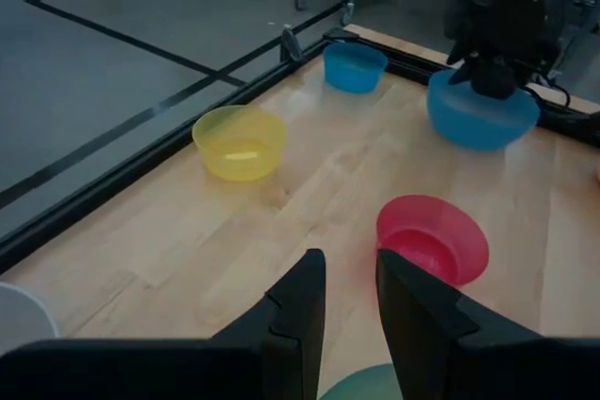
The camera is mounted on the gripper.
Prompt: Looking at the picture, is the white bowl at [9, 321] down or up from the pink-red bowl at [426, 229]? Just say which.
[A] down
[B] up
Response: [A]

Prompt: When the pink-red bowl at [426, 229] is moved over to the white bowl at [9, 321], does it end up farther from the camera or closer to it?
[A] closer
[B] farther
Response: [A]

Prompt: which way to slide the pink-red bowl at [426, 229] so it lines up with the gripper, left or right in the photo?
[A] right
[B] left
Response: [B]

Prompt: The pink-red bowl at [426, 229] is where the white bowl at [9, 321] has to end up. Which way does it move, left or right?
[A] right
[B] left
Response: [A]

